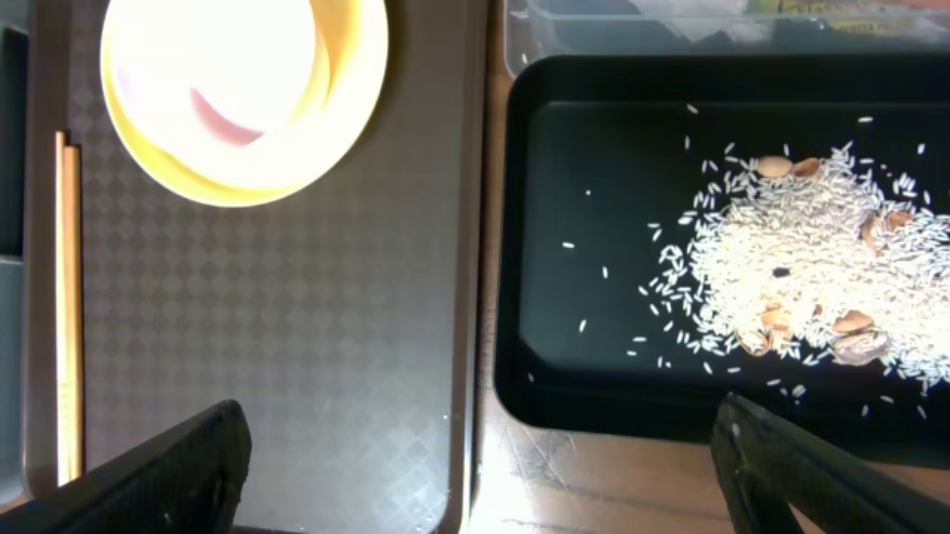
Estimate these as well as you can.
Input: Report fingertip-to-black tray seen at 595,223 range. Answer in centimeters. A rough figure will do. Return JSON.
Output: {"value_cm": 20}
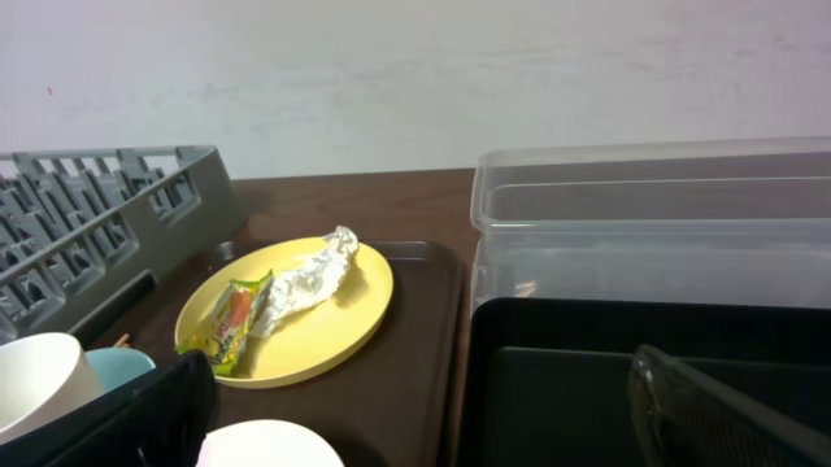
Input: Report fingertip-to-plate seen at 325,323 range. Answer in centimeters. A rough figure will do. Return JSON.
Output: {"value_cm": 28}
